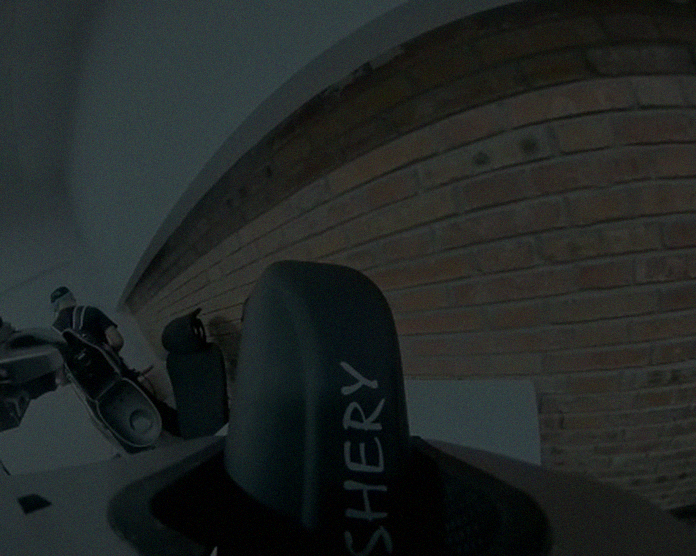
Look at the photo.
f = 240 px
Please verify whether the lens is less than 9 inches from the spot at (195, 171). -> No.
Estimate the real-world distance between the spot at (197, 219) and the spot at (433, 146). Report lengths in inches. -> 32.1 inches.
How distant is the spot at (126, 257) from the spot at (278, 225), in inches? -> 41.5 inches.
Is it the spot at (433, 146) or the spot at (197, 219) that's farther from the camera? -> The spot at (197, 219).
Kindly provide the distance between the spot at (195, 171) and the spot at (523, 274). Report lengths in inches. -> 29.5 inches.
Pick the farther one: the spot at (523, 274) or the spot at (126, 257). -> The spot at (126, 257).
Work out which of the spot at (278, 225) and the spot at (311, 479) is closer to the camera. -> The spot at (311, 479).
